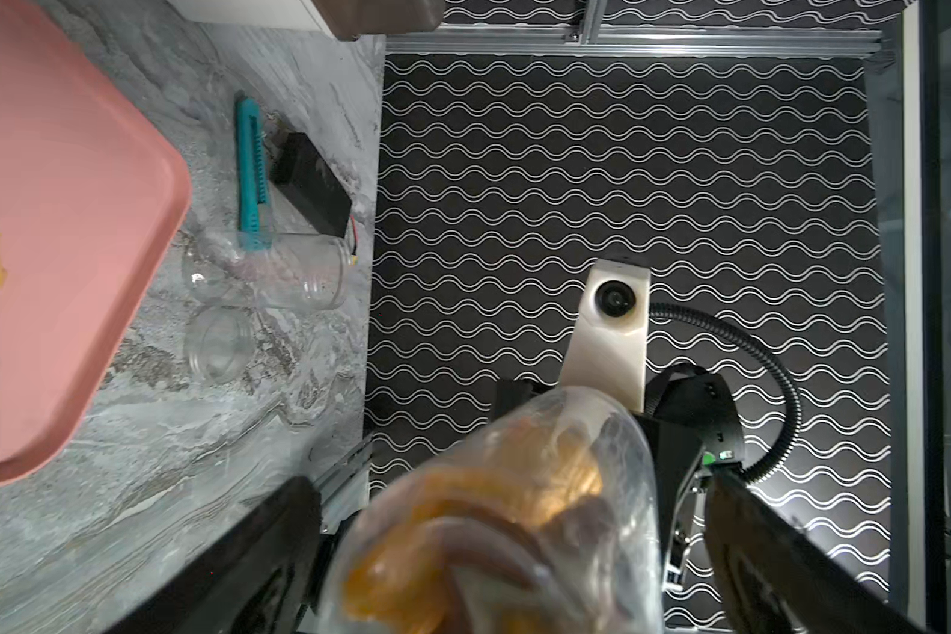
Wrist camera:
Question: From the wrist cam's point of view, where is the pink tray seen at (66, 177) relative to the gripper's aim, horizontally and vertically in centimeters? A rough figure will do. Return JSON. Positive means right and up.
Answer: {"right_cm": -27, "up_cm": 2}

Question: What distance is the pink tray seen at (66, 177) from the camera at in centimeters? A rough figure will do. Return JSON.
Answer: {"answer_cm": 25}

